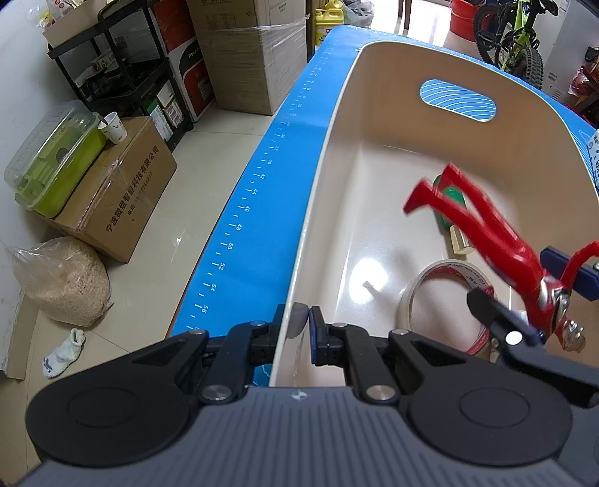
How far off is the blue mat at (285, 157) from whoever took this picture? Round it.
28 cm

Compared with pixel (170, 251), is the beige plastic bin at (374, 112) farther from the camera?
No

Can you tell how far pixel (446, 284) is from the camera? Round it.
21 cm

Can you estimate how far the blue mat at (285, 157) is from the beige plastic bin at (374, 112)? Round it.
10 cm

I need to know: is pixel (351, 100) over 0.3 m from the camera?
No

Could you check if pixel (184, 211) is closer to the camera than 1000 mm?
Yes

